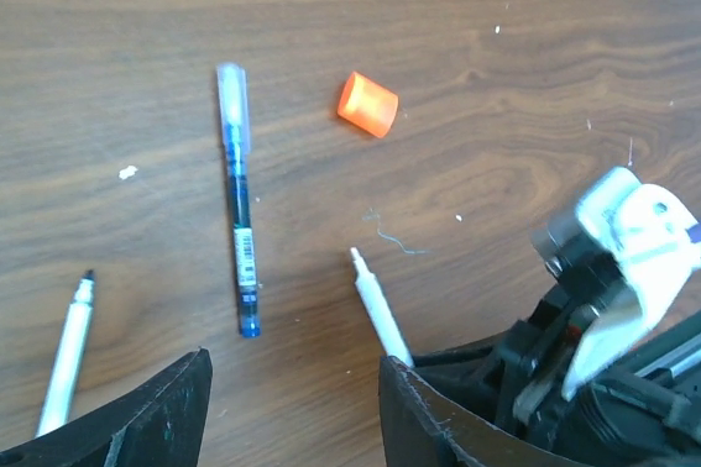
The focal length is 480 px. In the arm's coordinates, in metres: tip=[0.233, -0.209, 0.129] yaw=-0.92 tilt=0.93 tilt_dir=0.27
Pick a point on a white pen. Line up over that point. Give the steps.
White pen: pixel (55, 416)
Spot straight below the gripper: (201, 330)
Offset right in the image ≈ -0.068 m
Offset up in the image ≈ -0.035 m
Image right, in the arm's axes = (cos(yaw), sin(yaw)) = (cos(-0.92), sin(-0.92)) = (0.606, -0.796)
Image up, in the arm's axes = (-sin(yaw), cos(yaw)) = (0.796, 0.606)
Move = offset right · image right + offset up · image up = -0.068 · (0.606, -0.796) + (-0.035) · (0.796, 0.606) = (-0.069, 0.033) m
Target = tip + move = (0.233, -0.209) + (-0.069, 0.033) = (0.164, -0.176) m
Length of the move = √((-0.069)² + 0.033²) = 0.076 m
Lined up before moving (within 0.02 m)? 0.076 ≥ 0.02, so no
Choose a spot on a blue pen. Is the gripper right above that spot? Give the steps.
Blue pen: pixel (233, 96)
Spot straight below the gripper: (201, 330)
Offset right in the image ≈ 0.013 m
Offset up in the image ≈ 0.121 m
Image right, in the arm's axes = (cos(yaw), sin(yaw)) = (cos(-0.92), sin(-0.92)) = (0.606, -0.796)
Image up, in the arm's axes = (-sin(yaw), cos(yaw)) = (0.796, 0.606)
Move = offset right · image right + offset up · image up = 0.013 · (0.606, -0.796) + 0.121 · (0.796, 0.606) = (0.104, 0.063) m
Target = tip + move = (0.233, -0.209) + (0.104, 0.063) = (0.337, -0.146) m
Length of the move = √(0.104² + 0.063²) = 0.122 m
Lined up (within 0.02 m)? 0.122 ≥ 0.02, so no
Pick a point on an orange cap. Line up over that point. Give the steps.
Orange cap: pixel (367, 105)
Spot straight below the gripper: (201, 330)
Offset right in the image ≈ 0.091 m
Offset up in the image ≈ 0.127 m
Image right, in the arm's axes = (cos(yaw), sin(yaw)) = (cos(-0.92), sin(-0.92)) = (0.606, -0.796)
Image up, in the arm's axes = (-sin(yaw), cos(yaw)) = (0.796, 0.606)
Move = offset right · image right + offset up · image up = 0.091 · (0.606, -0.796) + 0.127 · (0.796, 0.606) = (0.156, 0.005) m
Target = tip + move = (0.233, -0.209) + (0.156, 0.005) = (0.389, -0.204) m
Length of the move = √(0.156² + 0.005²) = 0.156 m
Lined up before moving (within 0.02 m)? 0.156 ≥ 0.02, so no
